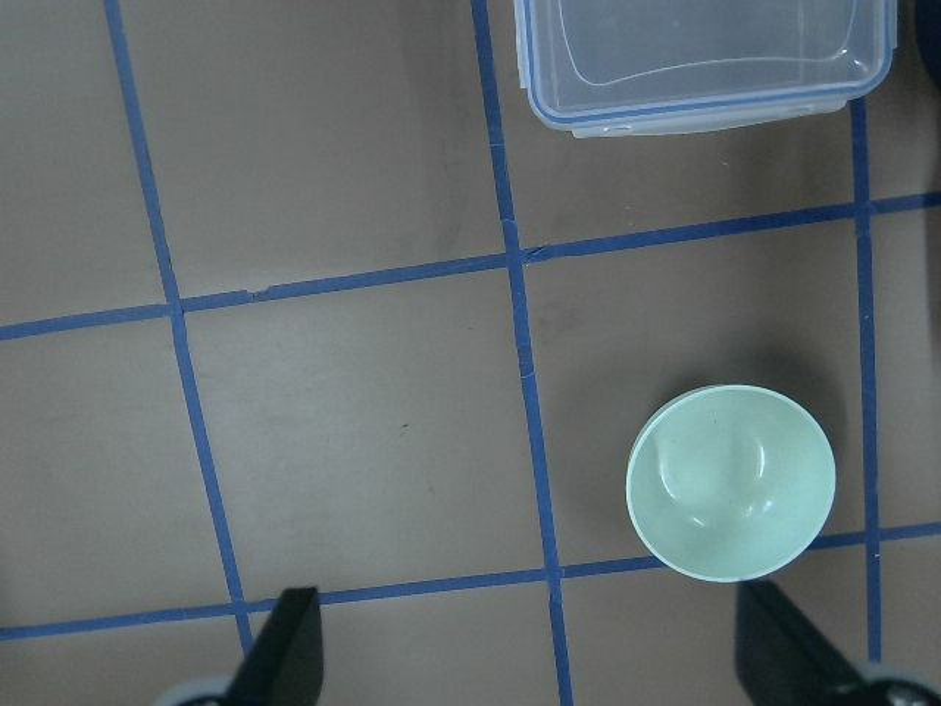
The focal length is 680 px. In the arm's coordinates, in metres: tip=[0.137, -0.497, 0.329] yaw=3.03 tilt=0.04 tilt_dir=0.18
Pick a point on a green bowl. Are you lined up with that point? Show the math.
Green bowl: pixel (730, 466)
Spot straight below the gripper: (510, 375)
Error right in the picture ≈ 0.157 m
Error up in the picture ≈ -0.069 m
Picture right, in the arm's axes = (cos(yaw), sin(yaw)) = (cos(3.03), sin(3.03)) = (-0.994, 0.111)
Picture up, in the arm's axes = (-sin(yaw), cos(yaw)) = (-0.111, -0.994)
Move = error right · picture right + error up · picture up = 0.157 · (-0.994, 0.111) + (-0.069) · (-0.111, -0.994) = (-0.148, 0.086) m
Goal = tip + move = (0.137, -0.497) + (-0.148, 0.086) = (-0.011, -0.411) m
Length of the move = √((-0.148)² + 0.086²) = 0.171 m
Lined up (within 0.02 m)? 0.171 ≥ 0.02, so no
